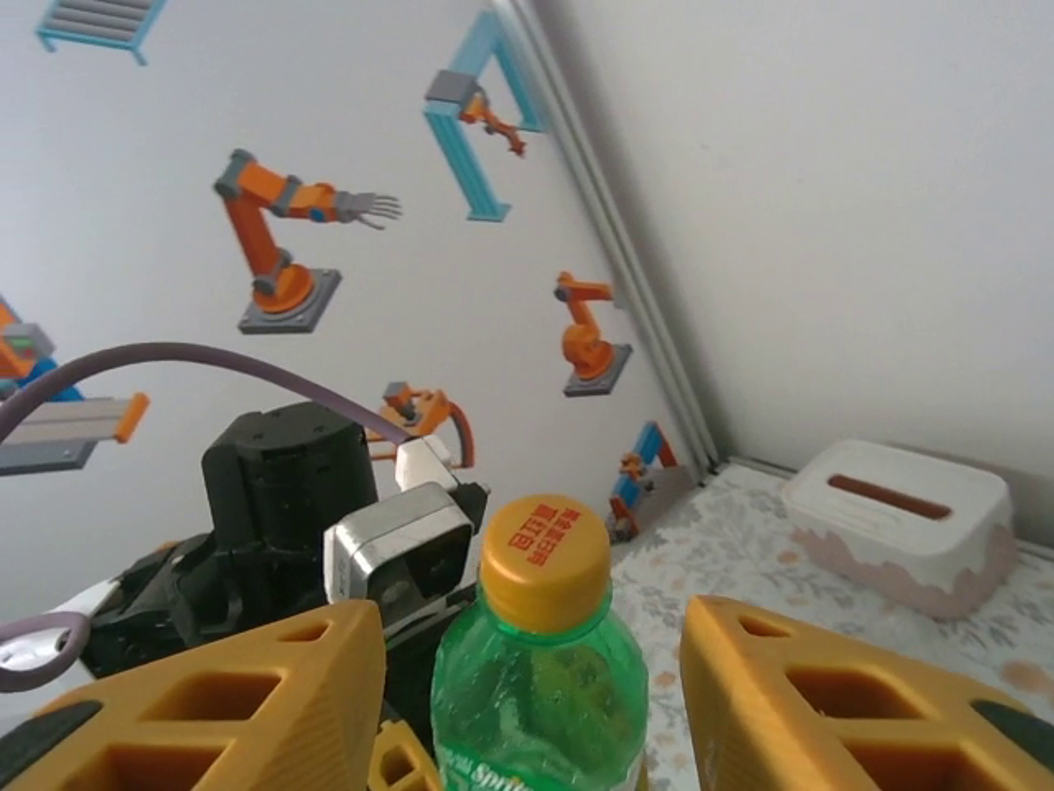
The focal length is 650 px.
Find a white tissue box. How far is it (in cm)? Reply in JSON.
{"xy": [898, 519], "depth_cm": 61.3}
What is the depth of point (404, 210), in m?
0.76
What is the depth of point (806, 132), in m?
0.63
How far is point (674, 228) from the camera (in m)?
0.87
